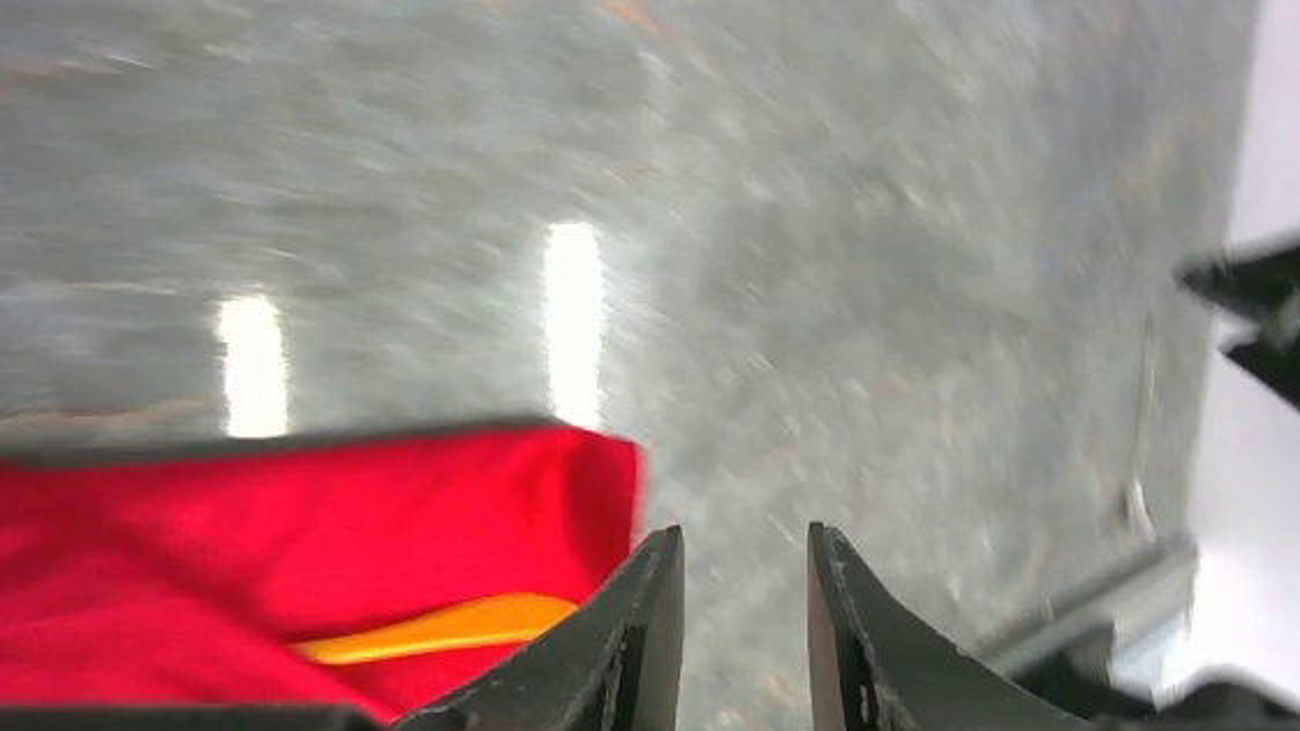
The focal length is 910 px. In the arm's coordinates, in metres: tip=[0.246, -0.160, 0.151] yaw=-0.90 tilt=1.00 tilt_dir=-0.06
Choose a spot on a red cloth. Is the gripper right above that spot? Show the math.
Red cloth: pixel (156, 581)
Spot straight below the gripper: (370, 425)
Error right in the image ≈ -0.059 m
Error up in the image ≈ -0.022 m
Image right, in the arm's axes = (cos(yaw), sin(yaw)) = (cos(-0.90), sin(-0.90)) = (0.622, -0.783)
Image up, in the arm's axes = (-sin(yaw), cos(yaw)) = (0.783, 0.622)
Move = error right × image right + error up × image up = -0.059 × (0.622, -0.783) + (-0.022) × (0.783, 0.622) = (-0.054, 0.033) m
Target = tip + move = (0.246, -0.160) + (-0.054, 0.033) = (0.192, -0.127) m
Distance to move = √((-0.054)² + 0.033²) = 0.063 m
Lined up (within 0.02 m)? 0.063 ≥ 0.02, so no
